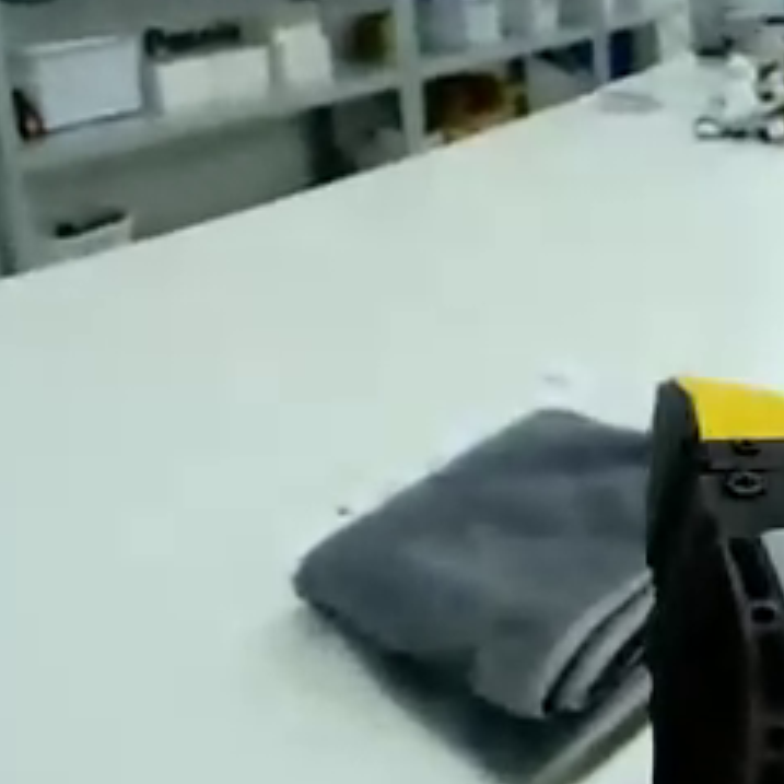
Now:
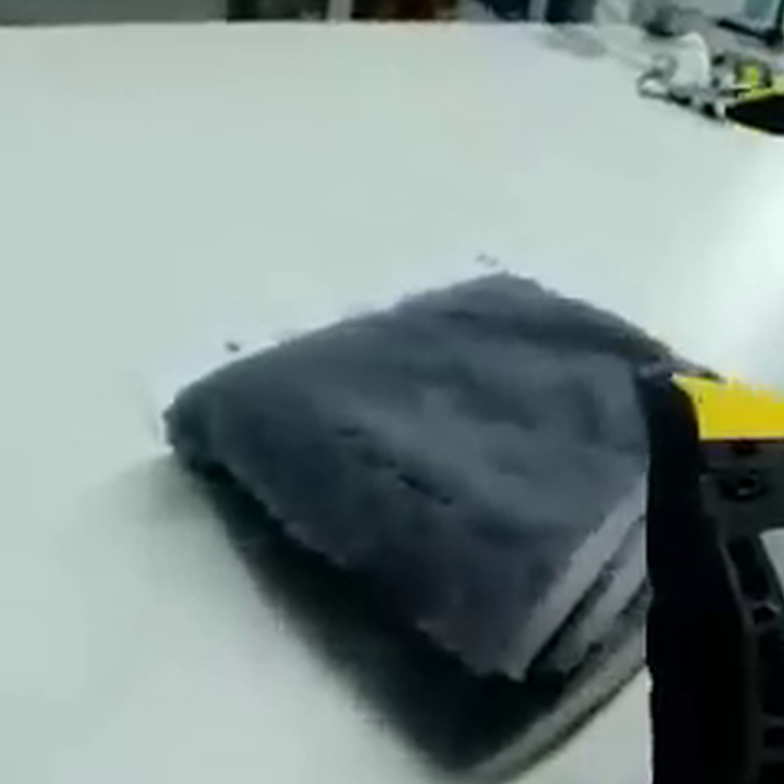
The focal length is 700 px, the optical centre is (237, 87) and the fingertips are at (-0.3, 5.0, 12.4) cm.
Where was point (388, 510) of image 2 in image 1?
[442, 616]
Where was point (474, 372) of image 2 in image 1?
[509, 503]
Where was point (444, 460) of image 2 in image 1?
[483, 574]
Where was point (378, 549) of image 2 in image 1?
[439, 642]
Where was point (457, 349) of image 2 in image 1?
[498, 487]
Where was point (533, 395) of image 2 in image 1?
[553, 509]
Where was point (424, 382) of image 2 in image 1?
[471, 519]
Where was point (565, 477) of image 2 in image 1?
[572, 568]
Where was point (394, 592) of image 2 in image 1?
[456, 670]
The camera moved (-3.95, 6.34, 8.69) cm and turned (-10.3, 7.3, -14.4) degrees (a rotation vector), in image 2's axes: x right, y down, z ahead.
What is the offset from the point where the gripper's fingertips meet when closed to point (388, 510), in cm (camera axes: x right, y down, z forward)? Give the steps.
Same point in image 1: (442, 616)
Lens distortion: significant, but it mostly cancels in the depth
Without the rotation = (442, 616) rotated by (10.3, -7.3, 14.4) degrees = (227, 453)
Disparity in x = 227 - 388 = -161 px
Pixels from centre = 227 - 237 = -10 px
Depth = (focal length * move right - pixels from centre * move ahead) / disparity = (700 * (-3.95) - (-10) * 8.69) / (-161) = (-2765 - (-86.9)) / (-161) = -2678.1 / (-161) = 16.6 cm
Right of the camera: about 4.2 cm
Down from the camera: about 11.8 cm
From the fingertips = (right, down, depth) - fingertips = (4.2, 11.8, 16.6) - (-0.3, 5.0, 12.4) = (4.5, 6.8, 4.2) cm
Between the fingers? no
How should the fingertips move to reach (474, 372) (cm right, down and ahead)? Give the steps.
Same point in image 1: (509, 503)
Lens distortion: too large to triangulate
Estimated depth: about 23.2 cm
Right of the camera: about 8.7 cm
Down from the camera: about 10.5 cm
From the fingertips = (right, down, depth) - fingertips = (8.7, 10.5, 23.2) - (-0.3, 5.0, 12.4) = (9.0, 5.5, 10.8) cm
Between the fingers? no
